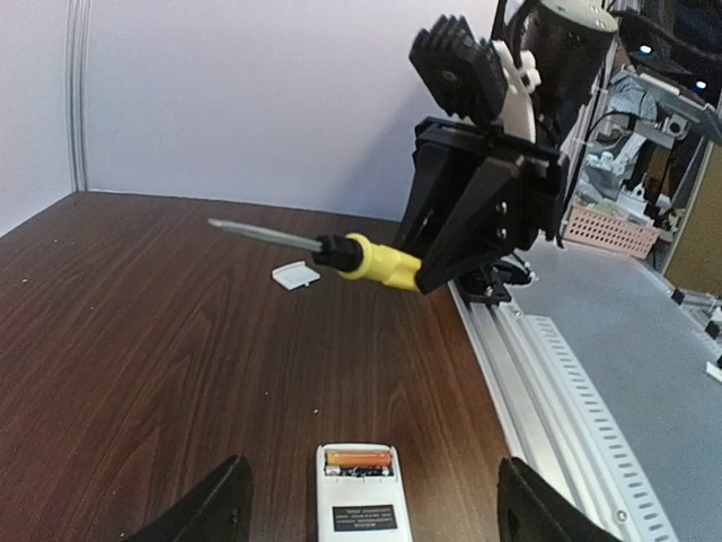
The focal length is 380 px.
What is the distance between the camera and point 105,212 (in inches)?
20.75

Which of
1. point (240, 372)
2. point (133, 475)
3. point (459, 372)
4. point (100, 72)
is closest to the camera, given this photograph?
point (133, 475)

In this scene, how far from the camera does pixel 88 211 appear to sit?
1.722 ft

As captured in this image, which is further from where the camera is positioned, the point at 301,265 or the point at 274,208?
the point at 274,208

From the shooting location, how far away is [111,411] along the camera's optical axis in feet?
0.76

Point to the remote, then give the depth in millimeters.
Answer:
(359, 508), 198 millimeters

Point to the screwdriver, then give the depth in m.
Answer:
(378,262), 0.160 m

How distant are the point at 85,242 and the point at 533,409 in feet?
1.95

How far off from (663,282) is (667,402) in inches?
18.50

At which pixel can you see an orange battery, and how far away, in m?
[358, 460], 0.232 m

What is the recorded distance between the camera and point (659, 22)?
0.42 m

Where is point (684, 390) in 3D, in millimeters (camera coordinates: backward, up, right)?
(-356, -136, 396)

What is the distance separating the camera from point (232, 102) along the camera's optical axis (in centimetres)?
60.5

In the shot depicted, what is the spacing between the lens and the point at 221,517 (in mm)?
73

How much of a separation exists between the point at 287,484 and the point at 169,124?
671mm

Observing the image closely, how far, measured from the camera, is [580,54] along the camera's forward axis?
17.7 centimetres

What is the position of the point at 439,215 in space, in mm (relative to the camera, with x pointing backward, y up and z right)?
(-207, 37, 38)

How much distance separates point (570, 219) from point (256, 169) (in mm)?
649

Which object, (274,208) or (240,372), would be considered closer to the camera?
(240,372)

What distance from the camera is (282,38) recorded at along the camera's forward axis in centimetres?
55.6
